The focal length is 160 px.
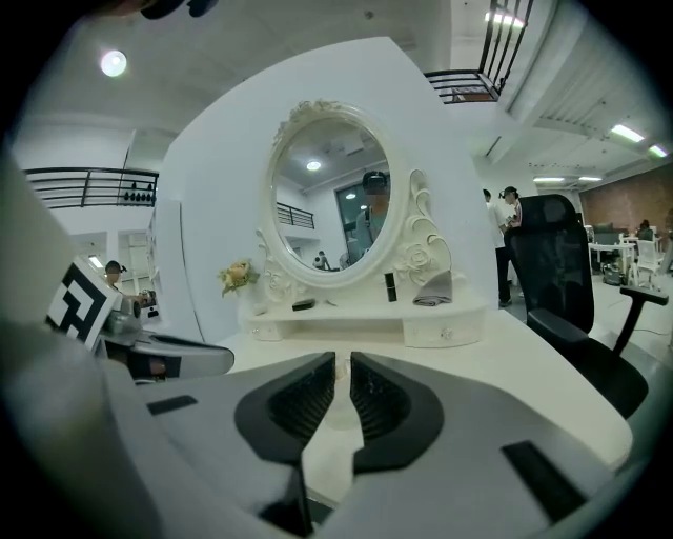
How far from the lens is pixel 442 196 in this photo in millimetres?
351

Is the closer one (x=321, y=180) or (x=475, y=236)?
(x=475, y=236)

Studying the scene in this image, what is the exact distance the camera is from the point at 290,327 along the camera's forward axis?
52.8cm

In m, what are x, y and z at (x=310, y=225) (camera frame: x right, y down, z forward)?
(-0.101, -0.167, 0.561)

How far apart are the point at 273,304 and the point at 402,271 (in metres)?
0.48

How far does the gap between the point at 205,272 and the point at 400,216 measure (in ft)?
3.99

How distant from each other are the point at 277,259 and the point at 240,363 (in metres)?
0.37

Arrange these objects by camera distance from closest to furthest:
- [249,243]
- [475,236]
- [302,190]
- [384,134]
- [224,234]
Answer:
[475,236]
[384,134]
[302,190]
[249,243]
[224,234]

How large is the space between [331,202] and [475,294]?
0.50m

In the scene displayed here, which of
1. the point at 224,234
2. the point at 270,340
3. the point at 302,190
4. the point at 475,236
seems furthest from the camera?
the point at 224,234

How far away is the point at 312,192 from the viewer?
1.792 ft

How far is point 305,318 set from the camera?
41.3 cm

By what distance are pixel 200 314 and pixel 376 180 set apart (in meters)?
1.58

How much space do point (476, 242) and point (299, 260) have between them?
0.56 metres

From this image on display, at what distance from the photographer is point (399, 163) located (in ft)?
1.23

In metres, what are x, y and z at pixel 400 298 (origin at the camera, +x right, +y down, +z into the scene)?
(0.155, 0.068, 0.383)

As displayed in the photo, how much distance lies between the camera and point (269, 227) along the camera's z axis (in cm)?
58.1

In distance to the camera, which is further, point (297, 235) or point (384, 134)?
point (297, 235)

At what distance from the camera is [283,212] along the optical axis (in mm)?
591

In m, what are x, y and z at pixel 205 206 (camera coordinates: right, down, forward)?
(-0.894, -0.436, 0.840)

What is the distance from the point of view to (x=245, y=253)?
2.204 ft

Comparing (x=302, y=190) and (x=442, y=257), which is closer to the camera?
(x=442, y=257)

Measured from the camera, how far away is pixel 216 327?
0.97m
